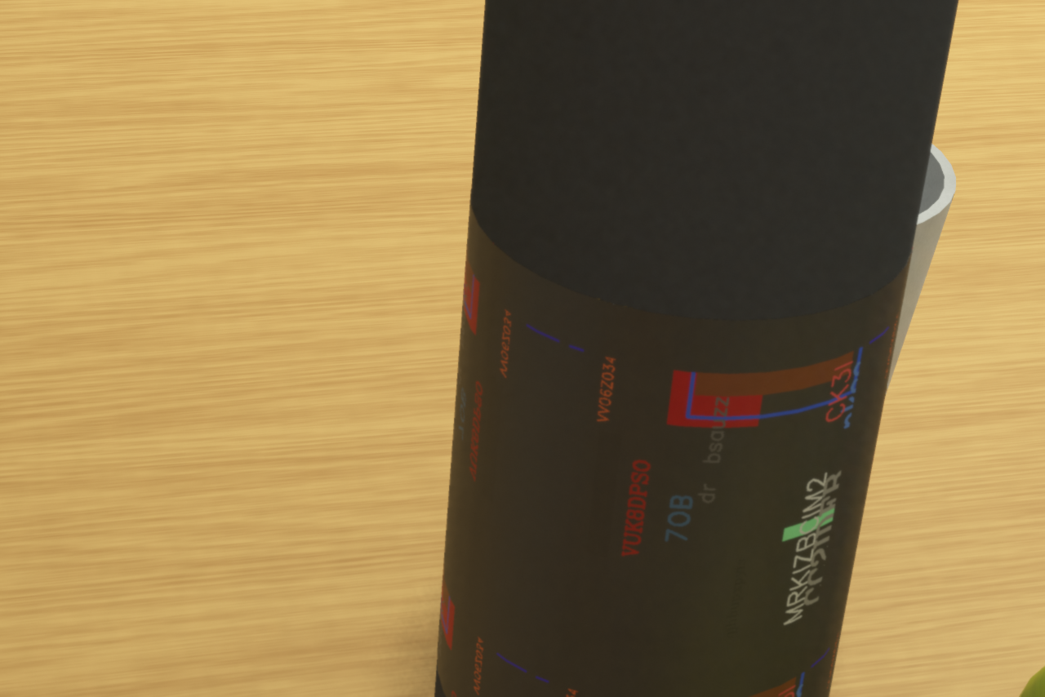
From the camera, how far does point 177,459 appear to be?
0.629 m

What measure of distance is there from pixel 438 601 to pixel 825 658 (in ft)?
0.463

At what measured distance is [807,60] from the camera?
14.96 inches

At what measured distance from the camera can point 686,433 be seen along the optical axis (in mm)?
416

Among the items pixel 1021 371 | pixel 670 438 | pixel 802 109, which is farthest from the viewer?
pixel 1021 371

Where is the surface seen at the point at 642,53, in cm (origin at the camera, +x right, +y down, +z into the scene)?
(2.1, -5.1, 38.1)

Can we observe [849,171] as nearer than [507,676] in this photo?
Yes

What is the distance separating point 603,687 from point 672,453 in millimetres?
58

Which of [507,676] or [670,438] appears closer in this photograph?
[670,438]

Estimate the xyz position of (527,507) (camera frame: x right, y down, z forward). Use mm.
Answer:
(1, 31, 437)

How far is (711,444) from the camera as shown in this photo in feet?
1.370

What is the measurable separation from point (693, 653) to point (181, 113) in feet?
1.460

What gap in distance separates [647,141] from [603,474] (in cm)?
7.0

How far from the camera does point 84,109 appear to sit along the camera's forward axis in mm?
826

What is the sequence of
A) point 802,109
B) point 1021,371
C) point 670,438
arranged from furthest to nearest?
1. point 1021,371
2. point 670,438
3. point 802,109

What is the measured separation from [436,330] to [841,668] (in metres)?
0.194

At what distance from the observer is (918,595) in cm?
60.0

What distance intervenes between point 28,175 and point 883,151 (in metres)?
0.446

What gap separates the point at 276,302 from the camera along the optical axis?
712mm

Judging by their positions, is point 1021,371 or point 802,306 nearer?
point 802,306

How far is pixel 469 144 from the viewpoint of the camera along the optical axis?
0.826m

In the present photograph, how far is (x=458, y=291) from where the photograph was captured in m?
0.727

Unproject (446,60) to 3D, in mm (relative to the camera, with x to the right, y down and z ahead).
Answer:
(-31, -116, 892)
